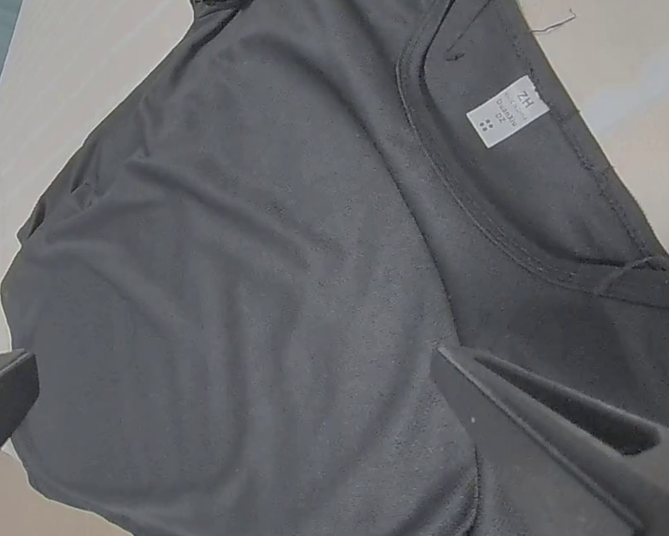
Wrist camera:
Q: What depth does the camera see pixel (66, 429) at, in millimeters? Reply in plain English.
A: The z-distance from the camera to pixel (66, 429) is 358 mm.
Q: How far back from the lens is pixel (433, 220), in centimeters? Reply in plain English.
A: The distance between the lens and pixel (433, 220) is 19.7 cm.
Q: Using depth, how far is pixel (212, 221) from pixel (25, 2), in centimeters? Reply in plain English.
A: The straight-line distance between pixel (212, 221) and pixel (25, 2) is 124.1 cm.
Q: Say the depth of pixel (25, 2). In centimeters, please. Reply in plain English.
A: From the lens, pixel (25, 2) is about 88.4 cm away.
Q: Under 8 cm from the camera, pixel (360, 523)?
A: no
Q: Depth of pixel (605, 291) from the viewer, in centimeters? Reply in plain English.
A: From where the picture was taken, pixel (605, 291) is about 15.9 cm away.
